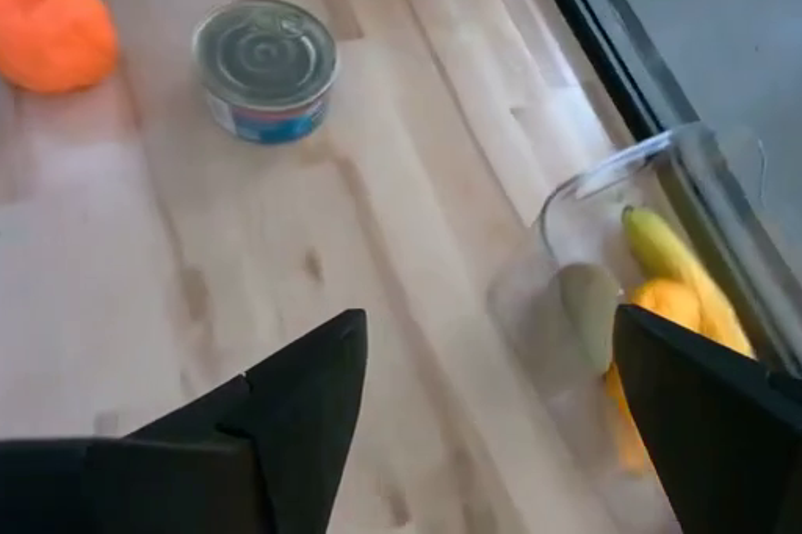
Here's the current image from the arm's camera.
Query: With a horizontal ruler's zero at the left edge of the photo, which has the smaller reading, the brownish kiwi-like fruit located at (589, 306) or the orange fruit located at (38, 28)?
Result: the orange fruit
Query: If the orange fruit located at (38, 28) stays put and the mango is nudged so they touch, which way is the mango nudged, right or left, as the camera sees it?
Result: left
